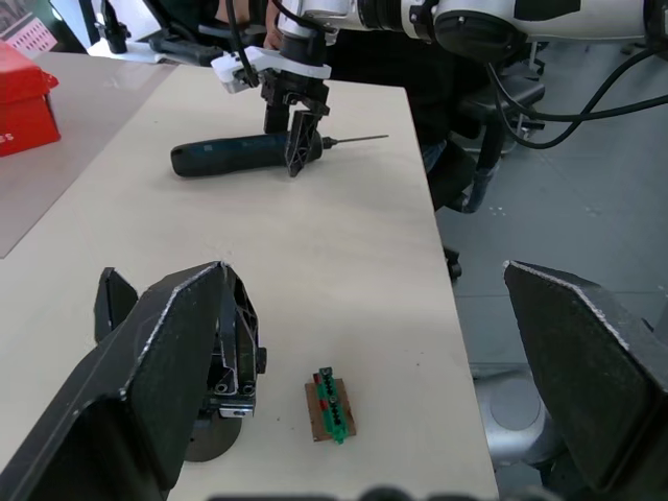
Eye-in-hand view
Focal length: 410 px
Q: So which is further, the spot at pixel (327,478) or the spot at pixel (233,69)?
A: The spot at pixel (233,69).
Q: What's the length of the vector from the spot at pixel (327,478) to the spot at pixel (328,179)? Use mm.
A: ~317 millimeters.
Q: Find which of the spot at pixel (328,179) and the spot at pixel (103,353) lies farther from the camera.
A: The spot at pixel (328,179).
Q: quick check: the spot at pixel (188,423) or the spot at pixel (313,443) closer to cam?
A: The spot at pixel (188,423).
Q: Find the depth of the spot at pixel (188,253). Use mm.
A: ~372 millimeters.
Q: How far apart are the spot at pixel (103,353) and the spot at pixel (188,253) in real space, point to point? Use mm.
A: ~325 millimeters.
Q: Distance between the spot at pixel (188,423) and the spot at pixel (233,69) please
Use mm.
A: ~401 millimeters.
